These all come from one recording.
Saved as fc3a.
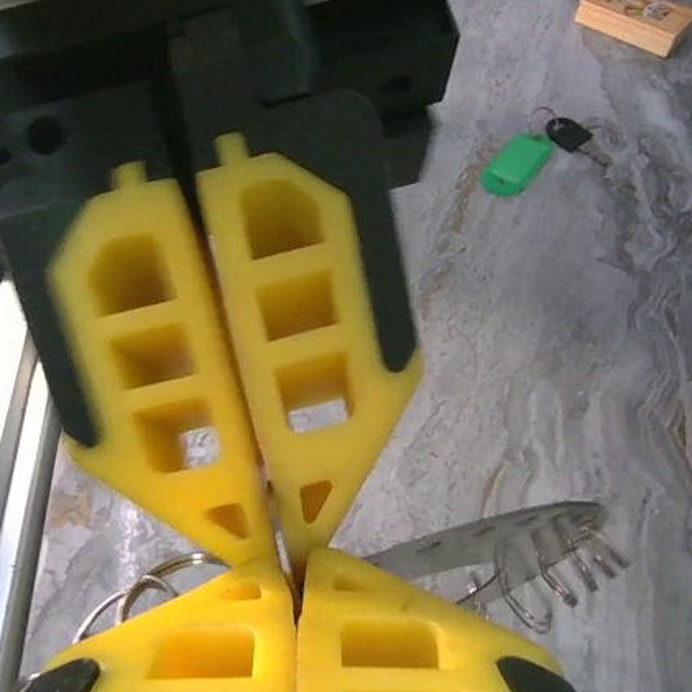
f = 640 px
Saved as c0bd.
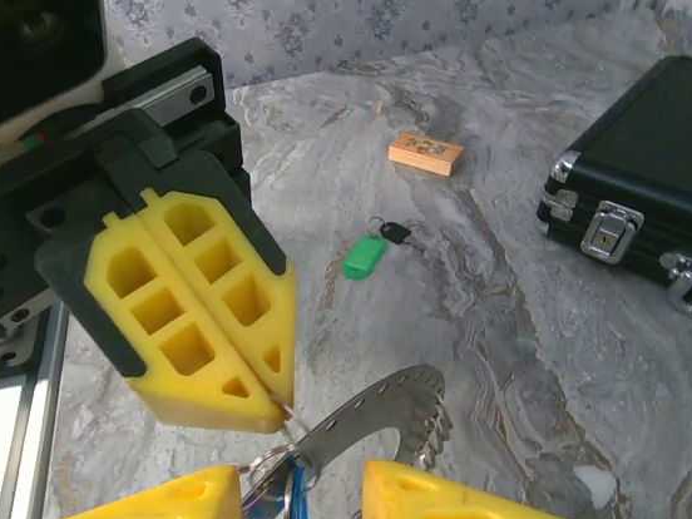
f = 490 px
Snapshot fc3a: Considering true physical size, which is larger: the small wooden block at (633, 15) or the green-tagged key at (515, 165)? The small wooden block.
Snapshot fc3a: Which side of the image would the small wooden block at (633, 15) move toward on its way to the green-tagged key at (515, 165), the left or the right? Left.
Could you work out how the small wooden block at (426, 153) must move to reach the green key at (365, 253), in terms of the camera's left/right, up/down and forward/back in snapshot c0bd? Left 63 mm, down 94 mm, back 60 mm.
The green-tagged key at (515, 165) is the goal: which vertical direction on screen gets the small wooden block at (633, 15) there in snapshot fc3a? Down.
